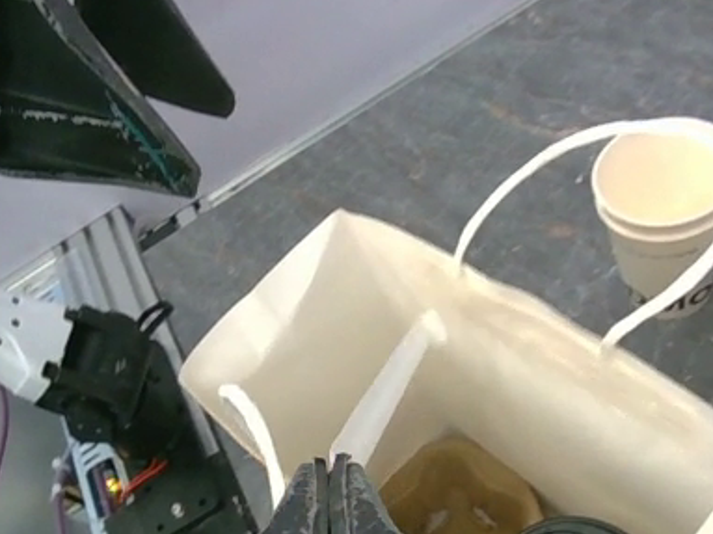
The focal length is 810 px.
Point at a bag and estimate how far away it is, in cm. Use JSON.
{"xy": [451, 371], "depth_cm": 45.1}
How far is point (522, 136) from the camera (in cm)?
73.5
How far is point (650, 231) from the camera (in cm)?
49.5
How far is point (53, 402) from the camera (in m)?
0.581
